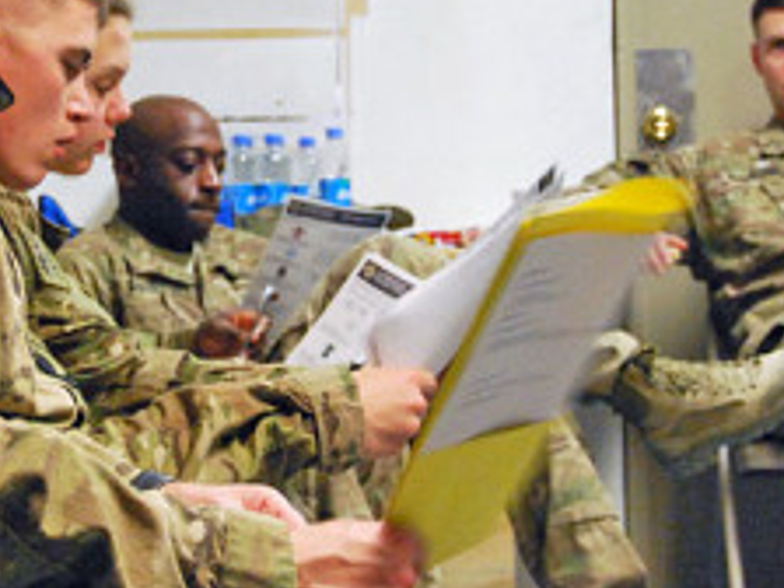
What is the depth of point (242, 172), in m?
3.975
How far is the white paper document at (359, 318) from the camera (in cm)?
215.8
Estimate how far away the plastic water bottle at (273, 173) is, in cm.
397.3
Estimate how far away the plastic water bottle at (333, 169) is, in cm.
397.9
